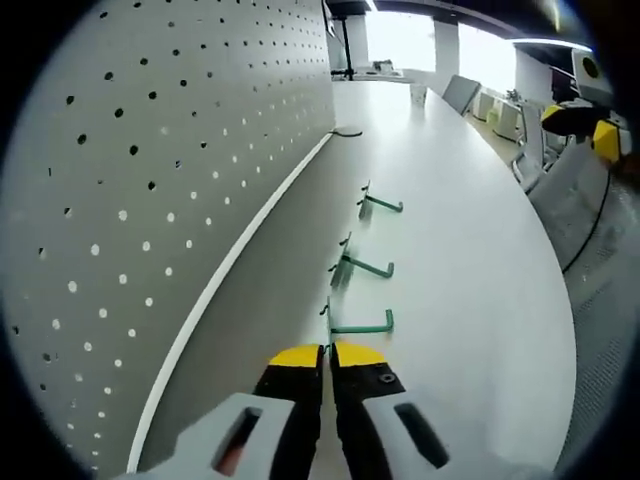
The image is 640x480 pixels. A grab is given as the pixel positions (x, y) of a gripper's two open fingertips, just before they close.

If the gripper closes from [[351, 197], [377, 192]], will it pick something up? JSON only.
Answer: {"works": true}

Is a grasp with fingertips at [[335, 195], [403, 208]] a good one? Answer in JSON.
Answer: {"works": false, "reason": "slips"}

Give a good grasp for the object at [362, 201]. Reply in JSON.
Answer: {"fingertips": [[357, 183], [382, 224]]}

